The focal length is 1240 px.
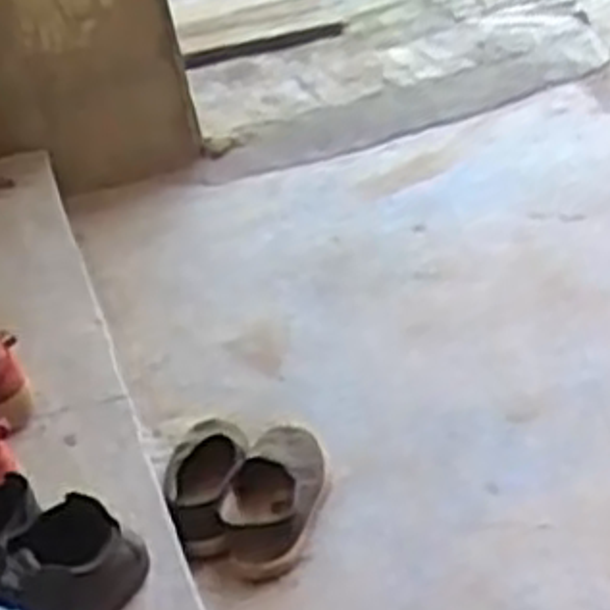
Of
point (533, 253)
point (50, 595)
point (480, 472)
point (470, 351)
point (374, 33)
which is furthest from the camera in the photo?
point (374, 33)

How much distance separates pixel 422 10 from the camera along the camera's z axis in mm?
2543

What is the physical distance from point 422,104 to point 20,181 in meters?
0.704

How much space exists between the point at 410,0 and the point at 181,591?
1.772m

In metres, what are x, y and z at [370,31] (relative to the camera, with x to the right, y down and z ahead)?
(0.129, -0.539, 2.467)

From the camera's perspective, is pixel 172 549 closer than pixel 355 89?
Yes

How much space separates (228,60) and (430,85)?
45.9 centimetres

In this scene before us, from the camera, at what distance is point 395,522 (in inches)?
49.68

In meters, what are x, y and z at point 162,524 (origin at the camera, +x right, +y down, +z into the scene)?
(-0.136, 0.210, 1.184)

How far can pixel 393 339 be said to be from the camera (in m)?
1.542

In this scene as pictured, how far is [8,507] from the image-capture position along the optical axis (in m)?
1.061

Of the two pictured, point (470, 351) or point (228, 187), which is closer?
point (470, 351)

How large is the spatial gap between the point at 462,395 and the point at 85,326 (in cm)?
45.4

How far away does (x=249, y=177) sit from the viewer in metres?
2.014

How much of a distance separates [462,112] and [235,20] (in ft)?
2.397

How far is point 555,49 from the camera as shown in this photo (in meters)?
2.242

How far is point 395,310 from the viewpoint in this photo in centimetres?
160.6

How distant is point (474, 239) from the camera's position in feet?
5.668

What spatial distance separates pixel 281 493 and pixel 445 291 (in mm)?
481

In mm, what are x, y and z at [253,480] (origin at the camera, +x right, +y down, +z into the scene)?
(-53, 179, 1265)

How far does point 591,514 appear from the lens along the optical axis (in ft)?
4.015

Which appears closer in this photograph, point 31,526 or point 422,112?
point 31,526

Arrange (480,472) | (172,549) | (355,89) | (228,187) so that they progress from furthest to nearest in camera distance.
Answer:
(355,89), (228,187), (480,472), (172,549)
